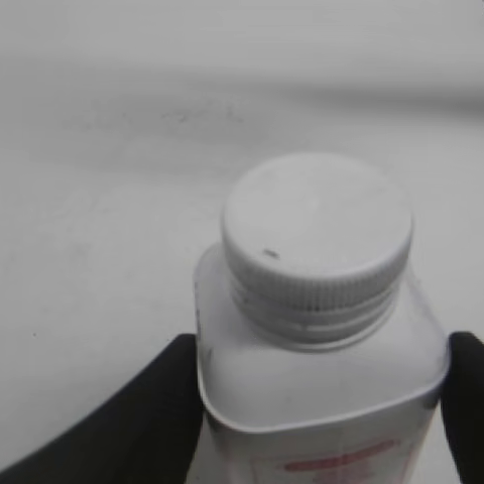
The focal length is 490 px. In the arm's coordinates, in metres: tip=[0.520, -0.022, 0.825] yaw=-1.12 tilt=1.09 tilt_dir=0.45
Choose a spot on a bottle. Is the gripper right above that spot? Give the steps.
Bottle: at (319, 402)
Going straight down, the gripper lands at: (323, 372)
Offset right in the picture ≈ -0.001 m
Offset up in the picture ≈ -0.014 m
Picture right, in the arm's axes = (cos(yaw), sin(yaw)) = (cos(-1.12), sin(-1.12)) = (0.436, -0.900)
Picture up, in the arm's axes = (-sin(yaw), cos(yaw)) = (0.900, 0.436)
Move = offset right × picture right + offset up × picture up = -0.001 × (0.436, -0.900) + (-0.014) × (0.900, 0.436) = (-0.013, -0.005) m
New position = tip + move = (0.520, -0.022) + (-0.013, -0.005) = (0.507, -0.027) m
Distance to move = √((-0.013)² + (-0.005)²) = 0.014 m
Lined up (within 0.02 m)? 0.014 < 0.02, so yes
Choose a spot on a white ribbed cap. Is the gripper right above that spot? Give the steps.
White ribbed cap: at (317, 243)
Going straight down, the gripper lands at: (323, 372)
Offset right in the picture ≈ -0.002 m
Offset up in the picture ≈ 0.007 m
Picture right, in the arm's axes = (cos(yaw), sin(yaw)) = (cos(-1.12), sin(-1.12)) = (0.436, -0.900)
Picture up, in the arm's axes = (-sin(yaw), cos(yaw)) = (0.900, 0.436)
Move = offset right × picture right + offset up × picture up = -0.002 × (0.436, -0.900) + 0.007 × (0.900, 0.436) = (0.005, 0.005) m
New position = tip + move = (0.520, -0.022) + (0.005, 0.005) = (0.525, -0.017) m
Distance to move = √(0.005² + 0.005²) = 0.007 m
Lined up (within 0.02 m)? 0.007 < 0.02, so yes
